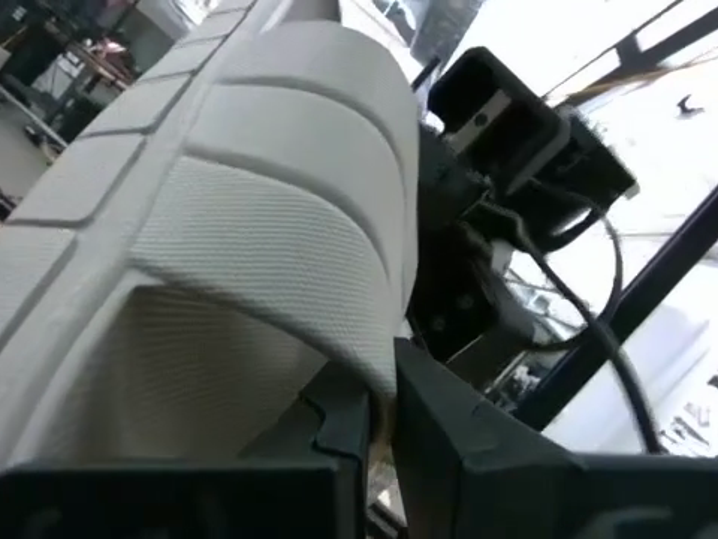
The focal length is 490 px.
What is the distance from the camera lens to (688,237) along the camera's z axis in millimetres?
602

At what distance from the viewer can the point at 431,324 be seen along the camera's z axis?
24.6 centimetres

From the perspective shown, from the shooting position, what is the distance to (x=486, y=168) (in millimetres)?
228

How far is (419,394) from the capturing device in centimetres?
7.6

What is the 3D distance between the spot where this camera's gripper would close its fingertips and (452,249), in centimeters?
14.3

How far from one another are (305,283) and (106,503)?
0.06 m

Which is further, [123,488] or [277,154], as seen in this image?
[277,154]

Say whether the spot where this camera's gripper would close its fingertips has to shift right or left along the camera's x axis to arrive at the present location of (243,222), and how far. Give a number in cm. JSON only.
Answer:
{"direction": "left", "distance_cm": 2.5}

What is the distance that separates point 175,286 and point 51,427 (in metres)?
0.03

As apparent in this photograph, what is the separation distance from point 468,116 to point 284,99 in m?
0.15

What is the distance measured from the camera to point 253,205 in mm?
90

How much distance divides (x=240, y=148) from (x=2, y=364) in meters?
0.06

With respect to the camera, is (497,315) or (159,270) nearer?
(159,270)

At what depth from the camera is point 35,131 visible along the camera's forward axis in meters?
3.94

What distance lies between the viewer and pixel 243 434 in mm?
118

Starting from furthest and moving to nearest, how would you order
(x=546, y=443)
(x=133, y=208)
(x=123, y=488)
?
(x=133, y=208)
(x=546, y=443)
(x=123, y=488)

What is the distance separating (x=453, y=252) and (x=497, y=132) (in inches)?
2.34

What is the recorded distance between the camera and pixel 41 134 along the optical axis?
12.863 ft

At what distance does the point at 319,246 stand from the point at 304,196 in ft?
0.04

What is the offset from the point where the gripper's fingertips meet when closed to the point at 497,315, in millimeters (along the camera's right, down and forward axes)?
(59, 1, 115)

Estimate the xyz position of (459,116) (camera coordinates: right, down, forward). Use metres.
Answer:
(0.047, -0.073, 0.233)

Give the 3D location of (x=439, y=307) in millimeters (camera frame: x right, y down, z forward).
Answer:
(40, 19, 246)

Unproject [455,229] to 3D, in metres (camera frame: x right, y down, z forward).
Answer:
(0.046, -0.019, 0.238)

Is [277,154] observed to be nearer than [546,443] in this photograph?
No

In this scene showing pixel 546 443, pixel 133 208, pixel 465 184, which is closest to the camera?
pixel 546 443

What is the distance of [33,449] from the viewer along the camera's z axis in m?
0.07

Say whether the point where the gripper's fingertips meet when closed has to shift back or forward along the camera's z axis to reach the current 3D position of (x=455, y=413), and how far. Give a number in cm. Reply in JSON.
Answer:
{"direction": "back", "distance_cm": 4.0}
